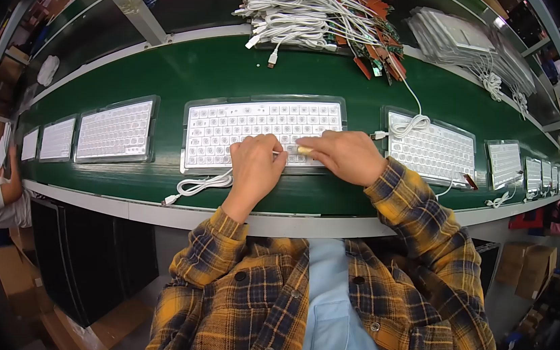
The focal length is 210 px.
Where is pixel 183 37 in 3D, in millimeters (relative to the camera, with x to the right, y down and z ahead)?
(-251, -356, 410)

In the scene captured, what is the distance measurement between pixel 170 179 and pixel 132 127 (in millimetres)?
173

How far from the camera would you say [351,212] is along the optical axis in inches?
15.86

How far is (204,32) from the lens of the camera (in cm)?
40.7

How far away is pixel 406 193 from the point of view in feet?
0.825

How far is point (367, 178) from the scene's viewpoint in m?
0.268

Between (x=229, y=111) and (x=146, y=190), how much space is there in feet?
0.792

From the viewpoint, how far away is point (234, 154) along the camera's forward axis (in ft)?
1.118

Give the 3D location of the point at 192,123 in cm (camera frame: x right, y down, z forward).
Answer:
(-17.7, -10.4, 38.5)

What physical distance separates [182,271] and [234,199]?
0.488 ft

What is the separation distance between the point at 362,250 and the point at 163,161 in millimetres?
437

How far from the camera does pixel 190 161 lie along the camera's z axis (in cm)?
38.0

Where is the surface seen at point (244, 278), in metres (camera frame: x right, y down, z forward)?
(-0.043, 0.125, 0.225)

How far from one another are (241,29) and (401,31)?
44.8 centimetres

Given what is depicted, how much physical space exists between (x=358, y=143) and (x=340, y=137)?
0.027 metres

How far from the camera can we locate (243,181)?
0.302 meters

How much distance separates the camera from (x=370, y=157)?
0.881 feet

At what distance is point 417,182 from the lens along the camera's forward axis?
268 millimetres
